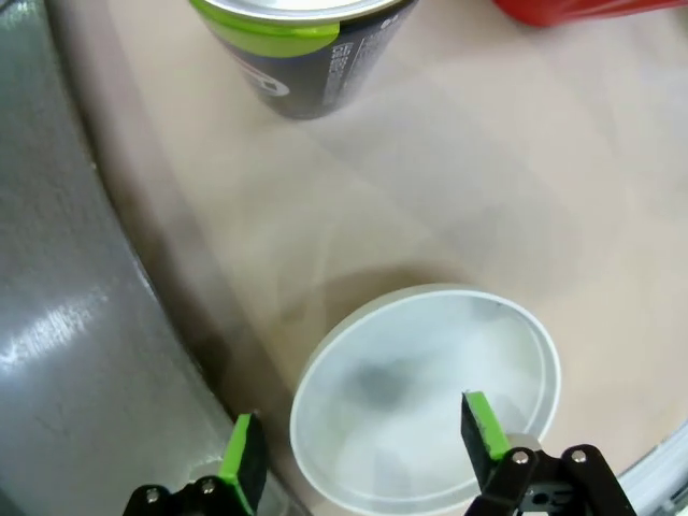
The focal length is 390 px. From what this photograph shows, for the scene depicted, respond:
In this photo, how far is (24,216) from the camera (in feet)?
0.44

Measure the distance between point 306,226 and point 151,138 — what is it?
0.08m

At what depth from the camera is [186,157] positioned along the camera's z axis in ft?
0.49

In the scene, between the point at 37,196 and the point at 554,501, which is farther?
the point at 37,196

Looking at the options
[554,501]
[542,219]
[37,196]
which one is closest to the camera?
[554,501]

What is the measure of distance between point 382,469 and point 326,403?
0.05m

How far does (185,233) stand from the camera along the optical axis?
15.5 cm

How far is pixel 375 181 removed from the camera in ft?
0.55

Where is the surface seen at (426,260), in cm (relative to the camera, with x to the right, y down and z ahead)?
(4.3, -0.3, 18.0)

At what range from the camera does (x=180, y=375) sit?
0.556ft

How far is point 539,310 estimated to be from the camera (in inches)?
7.92

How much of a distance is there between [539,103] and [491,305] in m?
0.11

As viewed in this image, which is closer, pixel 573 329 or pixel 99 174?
pixel 99 174

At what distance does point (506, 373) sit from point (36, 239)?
22.0 centimetres

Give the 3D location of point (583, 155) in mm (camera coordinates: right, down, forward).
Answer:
(141, -63, 185)

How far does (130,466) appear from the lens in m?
0.17

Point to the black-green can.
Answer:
(306,55)

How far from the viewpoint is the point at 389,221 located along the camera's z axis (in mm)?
172
